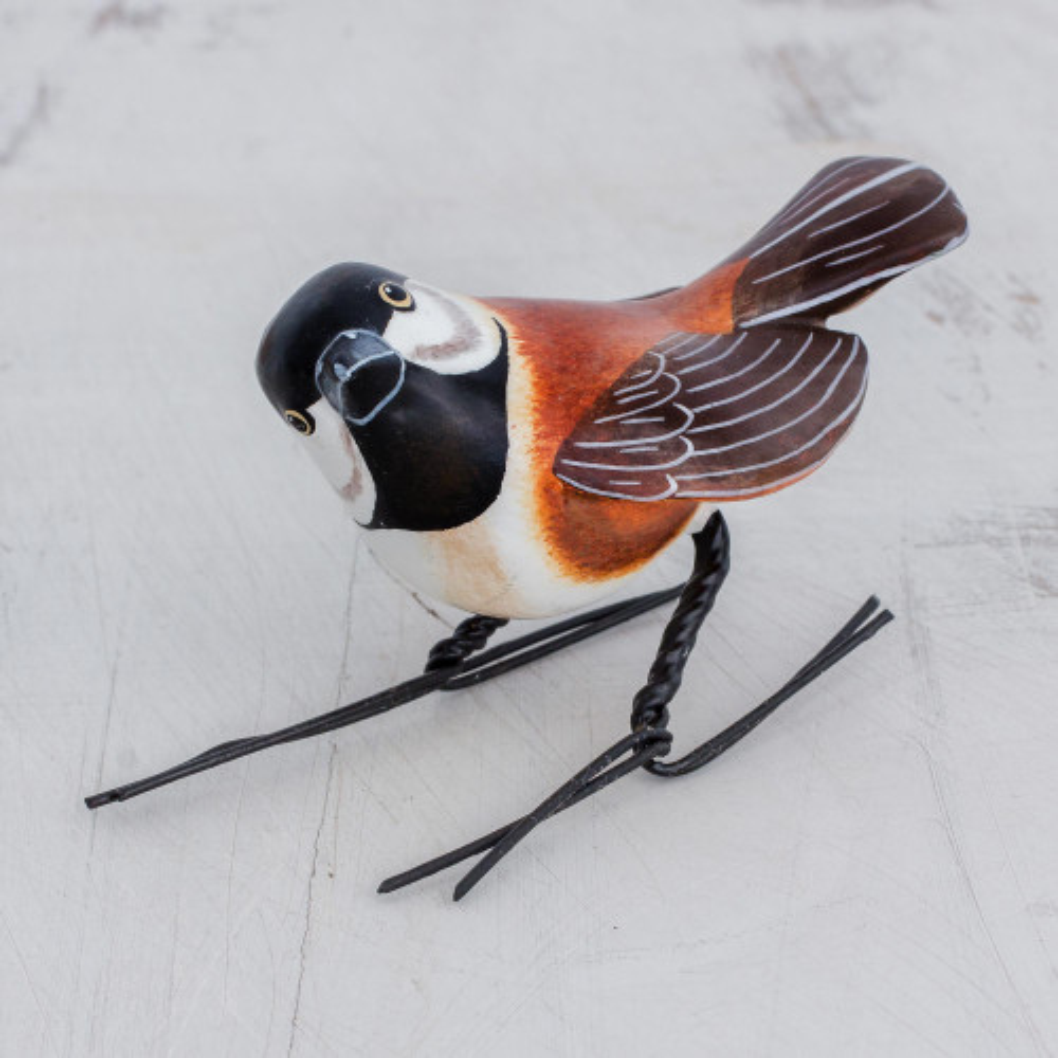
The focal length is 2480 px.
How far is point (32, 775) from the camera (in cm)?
35.3
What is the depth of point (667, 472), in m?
0.315
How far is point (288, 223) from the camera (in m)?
0.463
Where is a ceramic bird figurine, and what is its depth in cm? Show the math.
Location: (591, 443)
Endpoints: (89, 798), (965, 221)
Apparent size = √((965 - 89)² + (798 - 221)²) = 1049 px
Real size ≈ 13.5 cm
Distance from the camera = focal length · real size / apparent size = 2480 · 13.5 / 1049 = 31.9 cm
